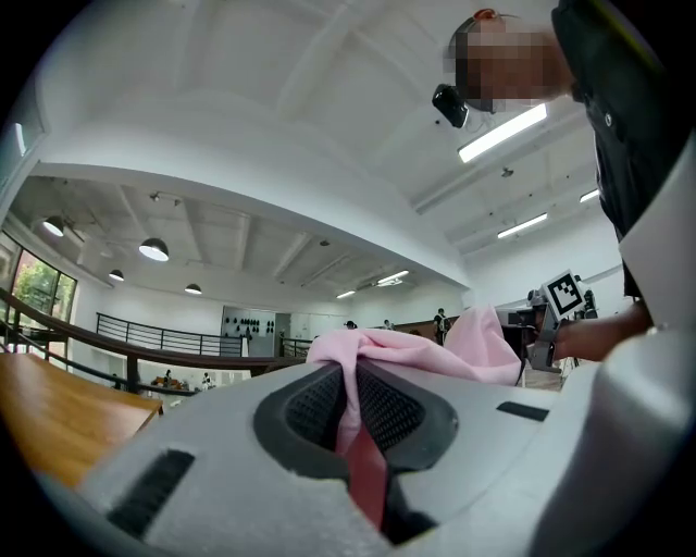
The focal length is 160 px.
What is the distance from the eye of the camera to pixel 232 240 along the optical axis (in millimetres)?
4462

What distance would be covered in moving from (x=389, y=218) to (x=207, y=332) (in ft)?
25.916

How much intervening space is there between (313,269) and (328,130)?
16.698 ft

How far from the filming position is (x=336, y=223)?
168.2cm

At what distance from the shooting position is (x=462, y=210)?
3.466 metres

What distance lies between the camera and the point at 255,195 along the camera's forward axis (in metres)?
1.190

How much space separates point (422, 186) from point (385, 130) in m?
1.464

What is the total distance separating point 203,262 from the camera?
5.312 metres

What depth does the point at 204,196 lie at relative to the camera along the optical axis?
1026mm

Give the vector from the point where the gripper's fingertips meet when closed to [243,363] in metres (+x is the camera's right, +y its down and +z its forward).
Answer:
(-0.697, 0.513, 0.783)

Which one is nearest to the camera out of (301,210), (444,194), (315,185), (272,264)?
(301,210)

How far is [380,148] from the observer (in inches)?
88.96

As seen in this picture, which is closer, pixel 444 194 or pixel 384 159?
pixel 384 159

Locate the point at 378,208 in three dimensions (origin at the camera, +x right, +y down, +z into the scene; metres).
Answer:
(0.470, -1.067, 2.383)

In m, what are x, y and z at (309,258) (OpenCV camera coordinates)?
(-1.394, -0.693, 5.749)

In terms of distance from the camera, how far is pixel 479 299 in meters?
4.351

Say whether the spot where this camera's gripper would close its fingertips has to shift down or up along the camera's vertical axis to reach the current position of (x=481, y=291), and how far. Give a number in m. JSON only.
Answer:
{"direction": "down", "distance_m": 0.370}

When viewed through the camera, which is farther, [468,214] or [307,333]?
[307,333]

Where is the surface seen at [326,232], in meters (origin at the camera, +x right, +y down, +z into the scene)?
(-0.231, -0.488, 1.712)

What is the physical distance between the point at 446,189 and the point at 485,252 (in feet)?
10.228

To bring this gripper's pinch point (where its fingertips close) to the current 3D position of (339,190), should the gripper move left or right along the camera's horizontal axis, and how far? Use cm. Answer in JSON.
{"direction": "left", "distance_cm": 11.5}

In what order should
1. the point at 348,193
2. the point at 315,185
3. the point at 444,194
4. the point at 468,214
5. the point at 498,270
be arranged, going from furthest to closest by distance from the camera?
the point at 498,270
the point at 468,214
the point at 444,194
the point at 348,193
the point at 315,185

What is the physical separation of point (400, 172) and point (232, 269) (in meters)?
7.146

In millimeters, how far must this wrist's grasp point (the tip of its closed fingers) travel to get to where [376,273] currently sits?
6609

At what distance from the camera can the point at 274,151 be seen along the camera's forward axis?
147.7 centimetres

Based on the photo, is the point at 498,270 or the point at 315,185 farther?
the point at 498,270

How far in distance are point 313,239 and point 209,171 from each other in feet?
12.093
